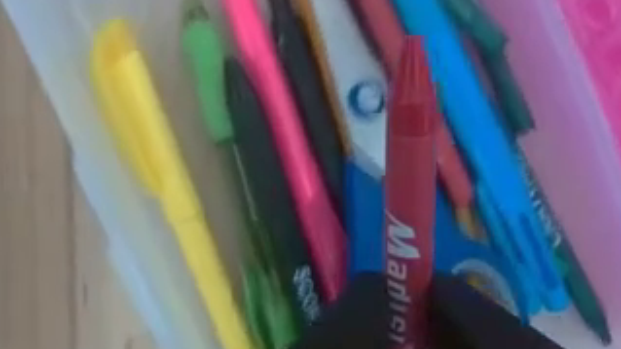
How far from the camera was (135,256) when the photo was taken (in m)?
0.197

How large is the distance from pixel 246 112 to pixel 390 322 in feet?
0.325

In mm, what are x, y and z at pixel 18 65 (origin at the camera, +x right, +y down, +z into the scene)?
(-87, -33, 194)

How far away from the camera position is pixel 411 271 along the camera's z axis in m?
0.097

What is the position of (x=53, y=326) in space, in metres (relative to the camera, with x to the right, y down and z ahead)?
(-0.078, 0.046, 0.195)

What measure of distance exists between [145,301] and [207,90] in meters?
0.068

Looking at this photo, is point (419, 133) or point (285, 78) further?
point (285, 78)

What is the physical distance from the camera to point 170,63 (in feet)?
0.636

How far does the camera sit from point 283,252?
0.184 metres

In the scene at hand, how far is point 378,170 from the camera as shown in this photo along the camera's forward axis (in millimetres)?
179

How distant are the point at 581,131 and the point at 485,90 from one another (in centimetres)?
3.1

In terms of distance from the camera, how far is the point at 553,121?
0.597ft

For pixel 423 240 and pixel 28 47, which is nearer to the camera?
pixel 423 240

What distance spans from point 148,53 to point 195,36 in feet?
0.060

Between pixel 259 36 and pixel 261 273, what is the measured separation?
0.228 feet

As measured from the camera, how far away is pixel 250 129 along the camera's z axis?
7.21 inches

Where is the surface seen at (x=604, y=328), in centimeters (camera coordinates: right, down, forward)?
(9.5, 5.0, 19.7)

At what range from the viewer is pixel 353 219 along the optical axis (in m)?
0.178

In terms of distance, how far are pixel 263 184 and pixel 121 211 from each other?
0.153 feet

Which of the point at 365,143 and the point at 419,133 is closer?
the point at 419,133

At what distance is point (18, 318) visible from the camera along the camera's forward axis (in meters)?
0.194
